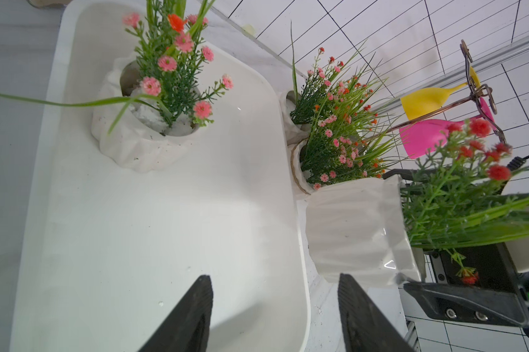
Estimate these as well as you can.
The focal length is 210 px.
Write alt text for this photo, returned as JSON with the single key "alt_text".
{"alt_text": "Wrist-camera view of a white tub with a pot of pink and red flowers inside and more potted flowers next to it"}
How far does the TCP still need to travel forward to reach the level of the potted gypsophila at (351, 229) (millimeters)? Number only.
72
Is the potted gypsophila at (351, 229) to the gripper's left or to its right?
right
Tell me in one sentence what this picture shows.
A gripper's two dark fingers reach over a white tub holding a potted plant with pink and red flowers, with more flowering plants in white pots beside it and a white tiled surface behind.
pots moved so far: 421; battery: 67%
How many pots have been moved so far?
So far, 421 pots have been moved.
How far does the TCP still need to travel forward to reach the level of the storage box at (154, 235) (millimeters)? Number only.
104
